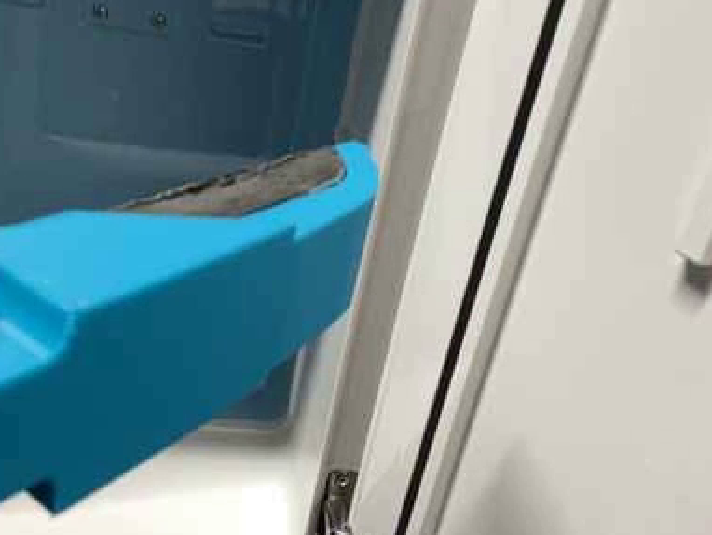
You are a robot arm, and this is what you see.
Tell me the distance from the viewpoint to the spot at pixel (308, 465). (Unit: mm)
The spot at pixel (308, 465) sits about 344 millimetres away.
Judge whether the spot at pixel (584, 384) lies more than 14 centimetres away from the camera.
yes
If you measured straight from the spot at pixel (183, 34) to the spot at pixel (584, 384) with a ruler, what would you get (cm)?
I'd say 30.7 centimetres.
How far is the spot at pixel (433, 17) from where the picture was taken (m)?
Roughly 0.233 metres from the viewpoint.
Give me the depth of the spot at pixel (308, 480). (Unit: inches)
I'd say 13.4 inches.
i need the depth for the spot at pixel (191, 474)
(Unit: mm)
Maybe 371 millimetres.
